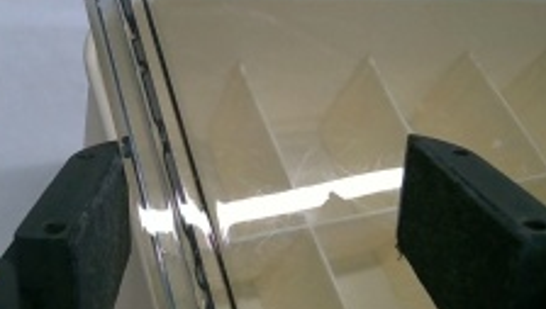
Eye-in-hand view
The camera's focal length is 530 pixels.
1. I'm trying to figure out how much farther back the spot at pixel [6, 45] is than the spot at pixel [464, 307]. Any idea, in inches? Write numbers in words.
five inches
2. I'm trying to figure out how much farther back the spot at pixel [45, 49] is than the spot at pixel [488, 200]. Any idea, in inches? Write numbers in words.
five inches
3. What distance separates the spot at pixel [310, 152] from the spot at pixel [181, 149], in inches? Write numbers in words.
six inches
